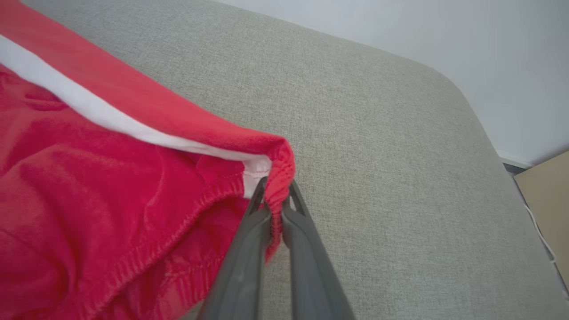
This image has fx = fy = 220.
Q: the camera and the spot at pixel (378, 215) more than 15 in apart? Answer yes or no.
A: No.
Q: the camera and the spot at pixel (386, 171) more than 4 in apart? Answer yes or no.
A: Yes.
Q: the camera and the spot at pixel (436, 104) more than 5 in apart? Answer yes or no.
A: Yes.
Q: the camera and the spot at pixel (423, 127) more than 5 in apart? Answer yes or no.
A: Yes.
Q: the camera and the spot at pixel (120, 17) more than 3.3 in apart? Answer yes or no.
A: Yes.
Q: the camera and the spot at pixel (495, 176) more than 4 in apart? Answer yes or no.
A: Yes.
